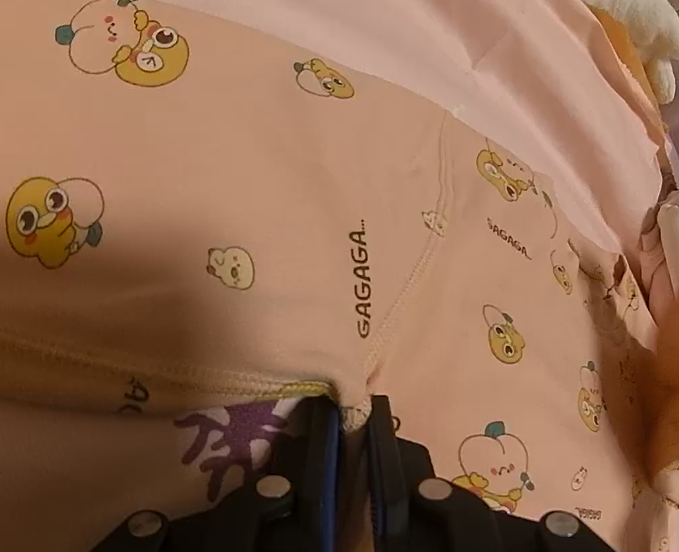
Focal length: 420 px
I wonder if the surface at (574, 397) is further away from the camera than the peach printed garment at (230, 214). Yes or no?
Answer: Yes
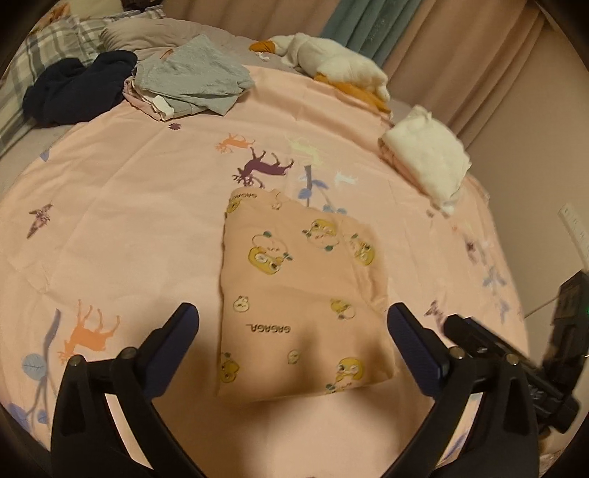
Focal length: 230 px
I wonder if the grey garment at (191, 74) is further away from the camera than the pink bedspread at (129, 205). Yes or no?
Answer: Yes
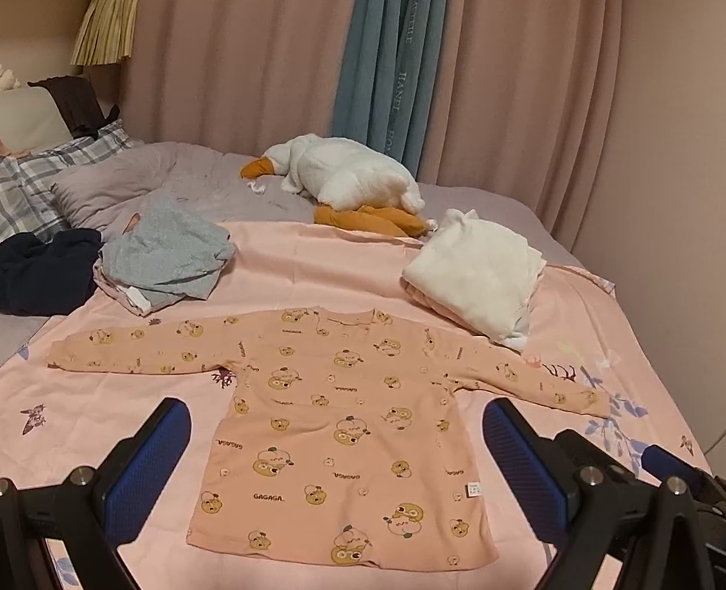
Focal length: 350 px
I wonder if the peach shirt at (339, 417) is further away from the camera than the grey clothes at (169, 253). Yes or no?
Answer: No
